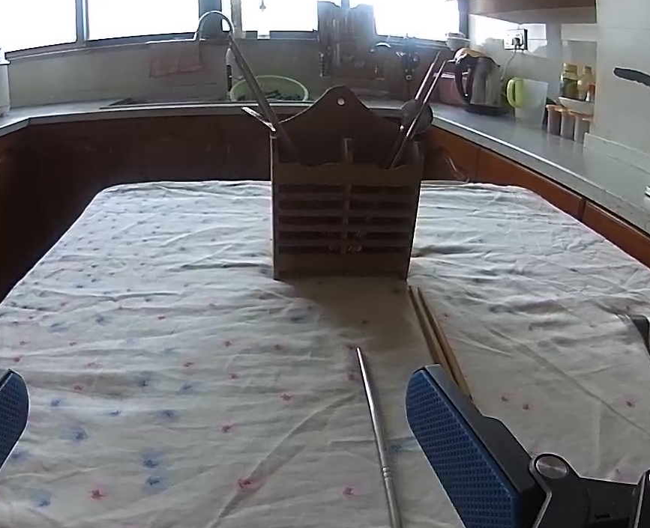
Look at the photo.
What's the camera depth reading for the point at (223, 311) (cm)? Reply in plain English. Measured from the camera, the point at (223, 311) is 39 centimeters away.
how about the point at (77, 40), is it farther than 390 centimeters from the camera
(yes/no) No
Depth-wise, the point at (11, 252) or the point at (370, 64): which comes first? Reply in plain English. From the camera's viewpoint, the closer of the point at (11, 252) and the point at (370, 64) is the point at (11, 252).
